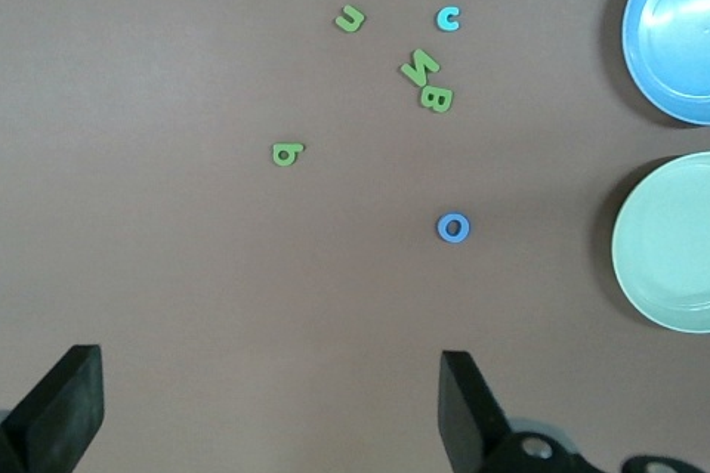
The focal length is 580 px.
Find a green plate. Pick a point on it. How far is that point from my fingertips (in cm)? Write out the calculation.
Where the fingertips would meet: at (271, 378), depth: about 16.4 cm
Green plate: at (695, 228), depth: about 62.2 cm
Ahead = object depth - fingertip depth = 62.2 - 16.4 = 45.8 cm
Right of the fingertips: about 43.5 cm
Down from the fingertips: about 1.1 cm
Straight-line distance = sqrt(ahead^2 + right^2 + down^2) = sqrt(45.8^2 + 43.5^2 + 1.1^2) = 63.2 cm
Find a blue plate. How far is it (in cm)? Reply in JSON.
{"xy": [698, 25], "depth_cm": 59.7}
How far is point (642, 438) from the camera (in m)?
0.660
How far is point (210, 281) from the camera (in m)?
0.654
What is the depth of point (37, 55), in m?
0.629
